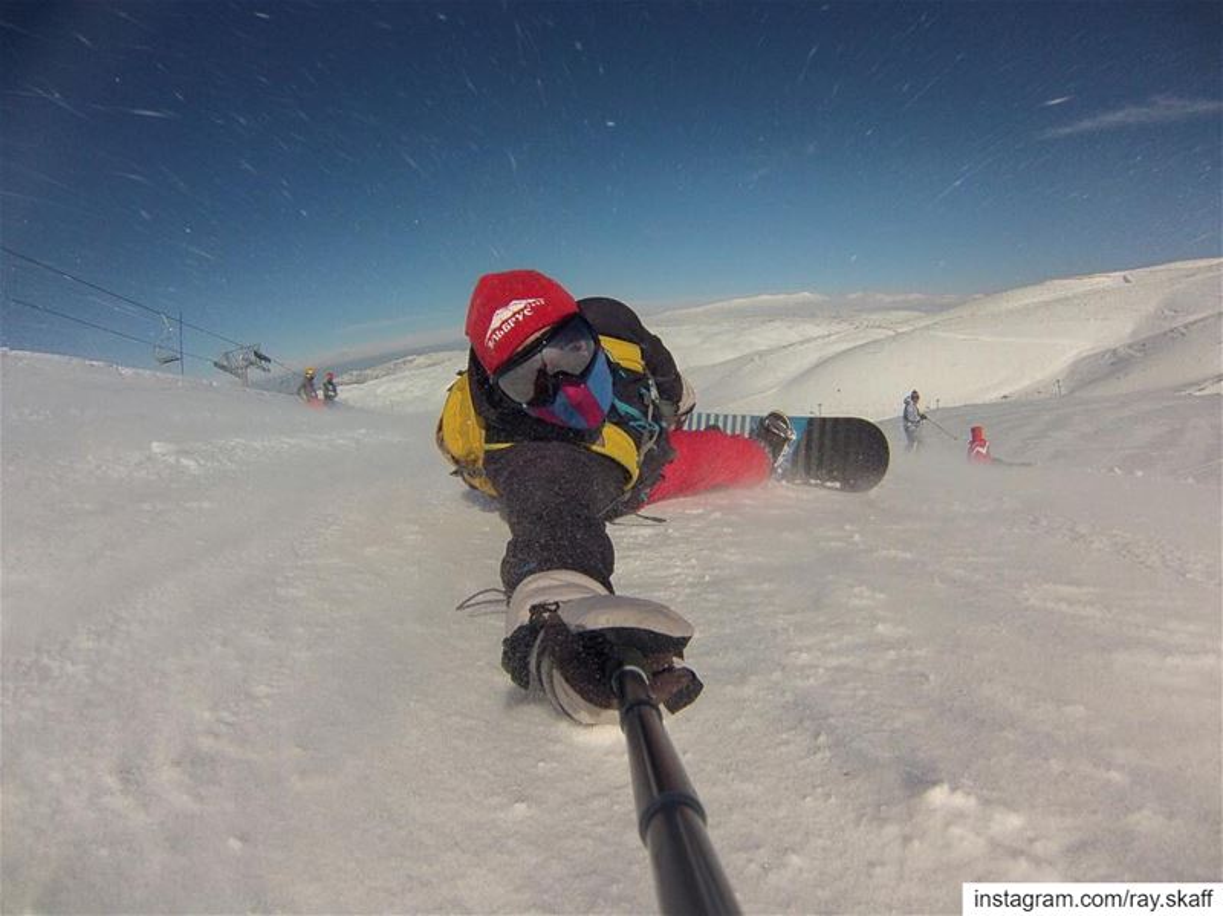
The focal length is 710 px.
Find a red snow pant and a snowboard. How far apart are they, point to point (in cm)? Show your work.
Red snow pant: pixel (711, 464), depth ≈ 244.0 cm
Snowboard: pixel (818, 448), depth ≈ 261.7 cm
Offset across the image ≈ 42.0 cm
Depth offset = 261.7 - 244.0 = 17.7 cm
Distance = √(offset across the image² + depth offset²) = √(42.0² + 17.7²) = 45.6 cm
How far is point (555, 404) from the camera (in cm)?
166.5
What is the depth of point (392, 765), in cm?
101.1
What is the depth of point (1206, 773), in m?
0.937
